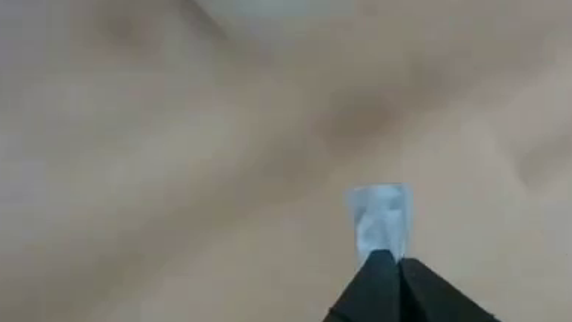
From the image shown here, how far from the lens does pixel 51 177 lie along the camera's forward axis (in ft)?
0.719

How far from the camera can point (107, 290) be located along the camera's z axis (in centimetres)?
20.6

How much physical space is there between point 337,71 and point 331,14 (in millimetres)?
27

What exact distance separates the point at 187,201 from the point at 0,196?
79mm

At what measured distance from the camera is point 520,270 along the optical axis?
183mm

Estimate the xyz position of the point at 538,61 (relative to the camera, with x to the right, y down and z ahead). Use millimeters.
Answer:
(111, -44, 200)

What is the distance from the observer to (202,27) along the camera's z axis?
225mm

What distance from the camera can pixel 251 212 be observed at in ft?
0.670

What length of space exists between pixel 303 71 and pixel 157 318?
4.71 inches

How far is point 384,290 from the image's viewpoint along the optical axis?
0.273 ft

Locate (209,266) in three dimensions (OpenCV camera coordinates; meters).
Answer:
(-0.031, 0.044, 0.202)

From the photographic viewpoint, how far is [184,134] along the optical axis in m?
0.215

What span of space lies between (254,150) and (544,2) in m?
0.146

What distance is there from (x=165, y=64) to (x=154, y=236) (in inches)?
2.96

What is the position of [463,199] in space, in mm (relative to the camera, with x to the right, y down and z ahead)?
(74, 16, 193)

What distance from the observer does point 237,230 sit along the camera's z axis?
20.3 centimetres

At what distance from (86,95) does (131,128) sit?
2.5cm

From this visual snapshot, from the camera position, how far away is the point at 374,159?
0.202 meters
